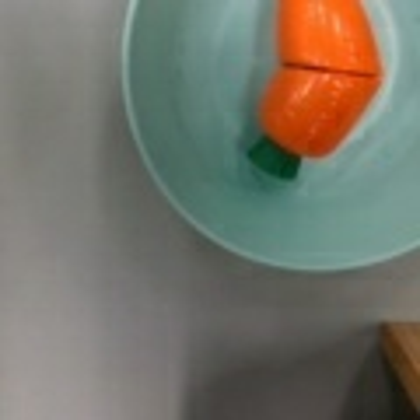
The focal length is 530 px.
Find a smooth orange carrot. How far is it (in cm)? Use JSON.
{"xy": [337, 36], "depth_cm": 17.1}
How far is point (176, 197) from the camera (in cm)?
17.1
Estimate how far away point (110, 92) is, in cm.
20.6
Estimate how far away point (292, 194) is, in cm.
21.3
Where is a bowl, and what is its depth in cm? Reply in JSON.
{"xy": [197, 75], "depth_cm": 19.9}
